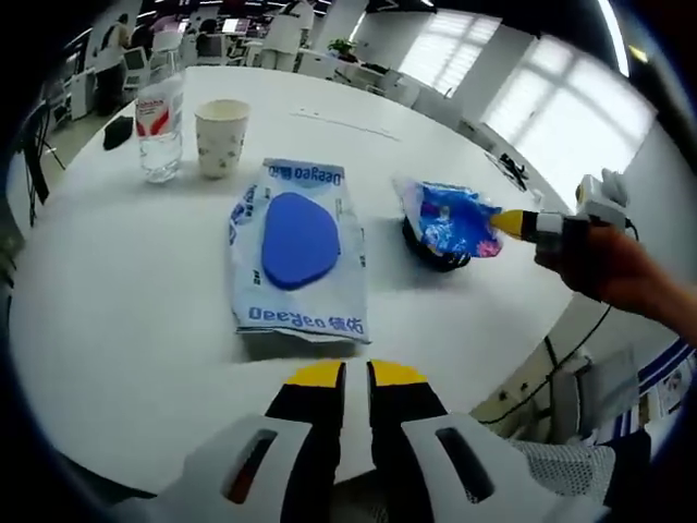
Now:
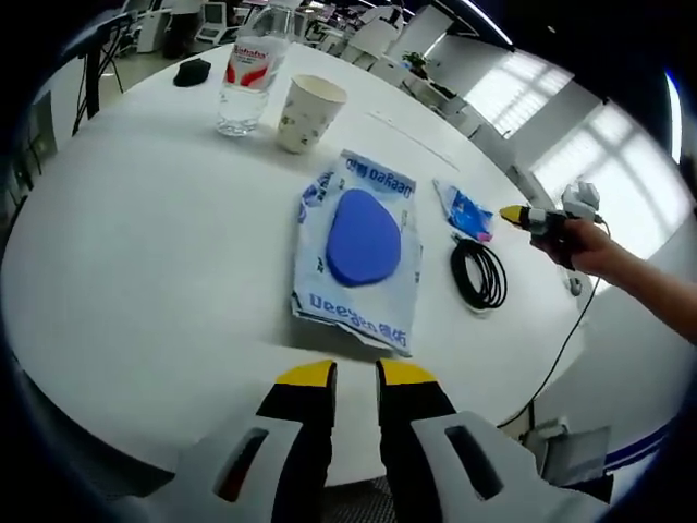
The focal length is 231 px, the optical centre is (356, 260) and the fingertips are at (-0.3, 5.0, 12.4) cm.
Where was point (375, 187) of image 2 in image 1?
[302, 185]
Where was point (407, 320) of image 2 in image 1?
[361, 307]
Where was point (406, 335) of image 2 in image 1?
[362, 321]
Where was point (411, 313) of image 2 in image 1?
[363, 298]
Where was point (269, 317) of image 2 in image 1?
[224, 339]
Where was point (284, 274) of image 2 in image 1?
[226, 295]
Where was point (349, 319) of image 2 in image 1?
[290, 322]
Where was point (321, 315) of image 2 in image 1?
[260, 325]
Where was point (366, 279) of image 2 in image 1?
[307, 278]
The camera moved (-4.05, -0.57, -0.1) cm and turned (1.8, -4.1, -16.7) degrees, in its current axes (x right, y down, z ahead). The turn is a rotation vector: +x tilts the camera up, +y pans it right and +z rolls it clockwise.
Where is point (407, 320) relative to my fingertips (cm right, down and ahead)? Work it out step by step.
Match in image 1: (361, 307)
Lens distortion: too large to triangulate
Depth ≈ 19.5 cm
Right of the camera ≈ 4.5 cm
Down from the camera ≈ 5.3 cm
From the fingertips = (right, down, depth) - fingertips = (4.5, 5.3, 19.5) - (-0.3, 5.0, 12.4) = (4.8, 0.3, 7.1) cm
Between the fingers? no
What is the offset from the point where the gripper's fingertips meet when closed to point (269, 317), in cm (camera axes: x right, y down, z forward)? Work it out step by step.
Match in image 1: (224, 339)
Lens distortion: too large to triangulate
Depth ≈ 14.7 cm
Right of the camera ≈ -6.0 cm
Down from the camera ≈ 3.9 cm
From the fingertips = (right, down, depth) - fingertips = (-6.0, 3.9, 14.7) - (-0.3, 5.0, 12.4) = (-5.7, -1.1, 2.3) cm
Between the fingers? no
